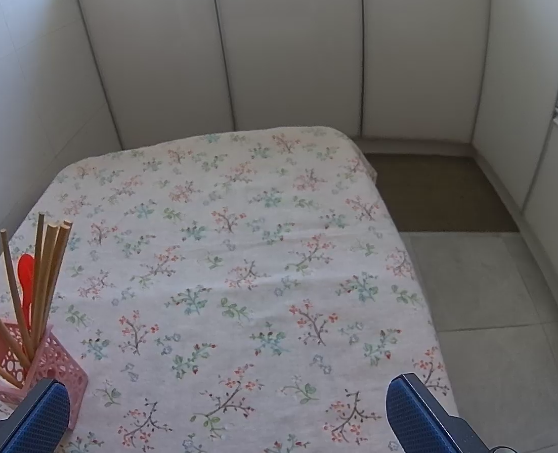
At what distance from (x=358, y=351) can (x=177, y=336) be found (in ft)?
0.635

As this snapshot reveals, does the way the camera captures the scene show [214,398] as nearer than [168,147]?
Yes

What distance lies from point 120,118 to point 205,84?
1.004 ft

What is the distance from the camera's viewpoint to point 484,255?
0.879 metres

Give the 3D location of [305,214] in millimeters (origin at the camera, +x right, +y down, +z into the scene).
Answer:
(37, -17, 535)

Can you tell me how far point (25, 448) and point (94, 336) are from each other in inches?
14.90

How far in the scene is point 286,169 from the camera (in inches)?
24.39

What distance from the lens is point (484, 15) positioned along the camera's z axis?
2.816 feet

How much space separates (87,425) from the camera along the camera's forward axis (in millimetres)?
302

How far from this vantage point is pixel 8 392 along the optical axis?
0.753ft

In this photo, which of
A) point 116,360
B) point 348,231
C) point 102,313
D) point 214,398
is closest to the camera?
point 214,398

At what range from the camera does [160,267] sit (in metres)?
0.471

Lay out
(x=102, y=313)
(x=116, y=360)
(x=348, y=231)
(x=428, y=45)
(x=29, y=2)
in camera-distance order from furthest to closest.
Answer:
(x=428, y=45), (x=29, y=2), (x=348, y=231), (x=102, y=313), (x=116, y=360)

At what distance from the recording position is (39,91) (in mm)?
714

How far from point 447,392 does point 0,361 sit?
44.6 cm

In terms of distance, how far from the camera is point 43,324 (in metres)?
0.266

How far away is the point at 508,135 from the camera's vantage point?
910mm

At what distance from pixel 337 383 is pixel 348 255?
0.177 meters

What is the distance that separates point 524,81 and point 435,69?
0.952 ft

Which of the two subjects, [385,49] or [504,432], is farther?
[385,49]

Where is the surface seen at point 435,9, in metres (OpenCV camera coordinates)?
(0.457, -0.617, 0.872)

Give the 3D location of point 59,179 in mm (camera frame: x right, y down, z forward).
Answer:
(-424, -103, 647)
